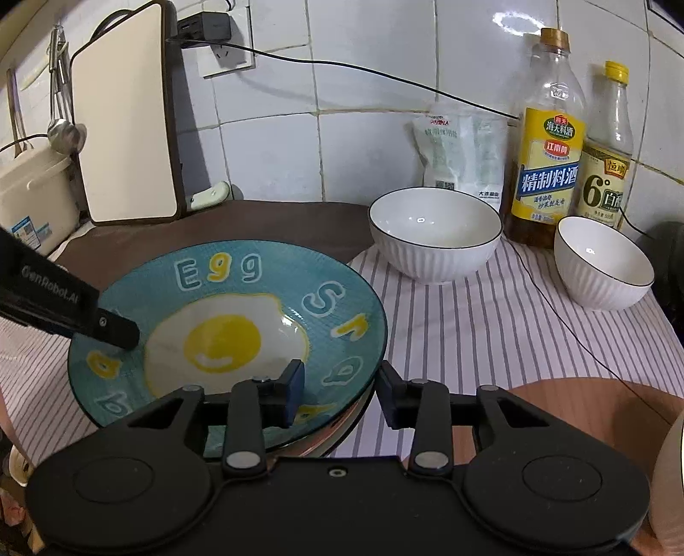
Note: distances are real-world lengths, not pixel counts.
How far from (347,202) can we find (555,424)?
16.21 inches

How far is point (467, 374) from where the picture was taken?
8.18 inches

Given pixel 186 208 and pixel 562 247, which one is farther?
pixel 186 208

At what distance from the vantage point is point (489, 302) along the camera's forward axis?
0.856ft

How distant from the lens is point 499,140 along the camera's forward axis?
1.031ft

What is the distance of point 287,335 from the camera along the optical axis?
201 millimetres

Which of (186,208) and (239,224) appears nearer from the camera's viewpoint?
(239,224)

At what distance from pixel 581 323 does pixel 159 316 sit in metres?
0.35

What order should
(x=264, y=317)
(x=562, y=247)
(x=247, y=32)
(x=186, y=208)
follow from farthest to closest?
(x=186, y=208) → (x=247, y=32) → (x=562, y=247) → (x=264, y=317)

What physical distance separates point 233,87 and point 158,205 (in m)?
0.22

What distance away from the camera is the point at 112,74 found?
1.053 ft

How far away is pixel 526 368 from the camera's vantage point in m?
0.20

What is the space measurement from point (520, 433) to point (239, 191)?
492 millimetres

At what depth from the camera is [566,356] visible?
207 millimetres

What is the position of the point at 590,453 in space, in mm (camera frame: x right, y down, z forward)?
(56, 35, 48)

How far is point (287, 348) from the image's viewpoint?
0.632ft

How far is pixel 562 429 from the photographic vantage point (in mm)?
59

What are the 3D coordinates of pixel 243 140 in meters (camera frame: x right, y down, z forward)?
(-0.135, -0.225, 0.409)

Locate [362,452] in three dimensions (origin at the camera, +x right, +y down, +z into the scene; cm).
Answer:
(1.5, 9.2, 17.2)

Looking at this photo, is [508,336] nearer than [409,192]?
Yes

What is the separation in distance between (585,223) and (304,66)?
14.94 inches

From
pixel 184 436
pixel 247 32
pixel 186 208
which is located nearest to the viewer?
pixel 184 436

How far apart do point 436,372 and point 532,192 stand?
0.781 ft
